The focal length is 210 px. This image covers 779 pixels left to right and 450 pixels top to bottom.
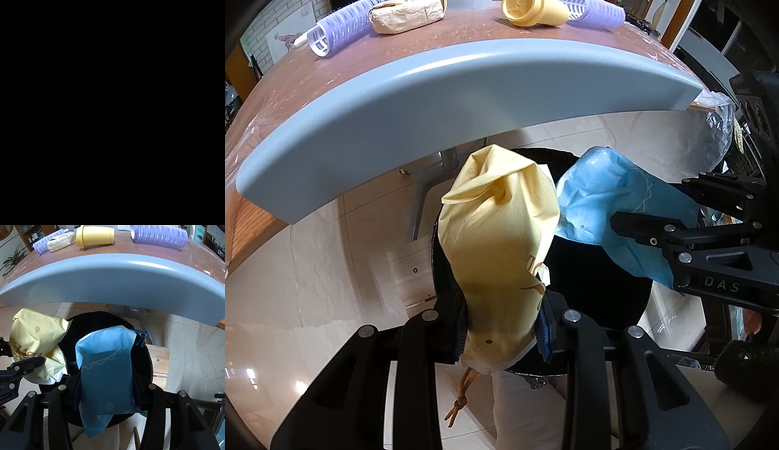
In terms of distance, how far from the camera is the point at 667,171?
107.2cm

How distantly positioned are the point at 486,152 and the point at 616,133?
141.4 cm

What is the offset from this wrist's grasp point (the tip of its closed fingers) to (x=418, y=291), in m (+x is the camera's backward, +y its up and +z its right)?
(-0.250, -0.092, -0.159)

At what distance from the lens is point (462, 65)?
0.147ft

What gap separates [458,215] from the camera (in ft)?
0.25

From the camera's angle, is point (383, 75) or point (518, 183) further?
point (518, 183)

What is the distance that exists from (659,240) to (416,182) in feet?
3.15

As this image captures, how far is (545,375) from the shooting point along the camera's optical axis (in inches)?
5.84

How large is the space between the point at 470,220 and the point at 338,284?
1.02m

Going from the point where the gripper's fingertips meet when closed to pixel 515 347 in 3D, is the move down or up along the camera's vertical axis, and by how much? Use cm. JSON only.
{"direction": "down", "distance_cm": 2.0}

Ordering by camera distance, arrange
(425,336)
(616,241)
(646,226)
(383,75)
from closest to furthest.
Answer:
(383,75) < (425,336) < (646,226) < (616,241)

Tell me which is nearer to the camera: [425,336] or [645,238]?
[425,336]

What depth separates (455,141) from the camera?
0.07 metres

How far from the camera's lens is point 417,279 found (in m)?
0.39

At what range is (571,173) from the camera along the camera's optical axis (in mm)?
155

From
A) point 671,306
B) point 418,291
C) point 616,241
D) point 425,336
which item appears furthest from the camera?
point 671,306

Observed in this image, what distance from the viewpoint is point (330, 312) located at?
69.1 centimetres

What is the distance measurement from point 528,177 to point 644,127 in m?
1.71

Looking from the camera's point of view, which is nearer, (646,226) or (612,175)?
(646,226)

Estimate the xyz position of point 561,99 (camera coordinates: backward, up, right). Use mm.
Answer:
(-72, 51, 25)

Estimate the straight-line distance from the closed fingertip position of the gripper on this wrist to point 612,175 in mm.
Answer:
117

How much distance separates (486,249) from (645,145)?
1.55 m

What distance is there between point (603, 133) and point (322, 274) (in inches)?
68.86

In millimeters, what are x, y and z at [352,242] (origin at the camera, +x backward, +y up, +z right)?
(-807, -75, -681)

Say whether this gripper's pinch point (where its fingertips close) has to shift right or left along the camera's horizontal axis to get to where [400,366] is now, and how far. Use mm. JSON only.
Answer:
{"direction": "left", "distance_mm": 30}

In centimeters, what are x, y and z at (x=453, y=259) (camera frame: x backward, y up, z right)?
(-8.0, -1.3, -1.8)

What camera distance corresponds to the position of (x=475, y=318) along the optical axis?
85 millimetres
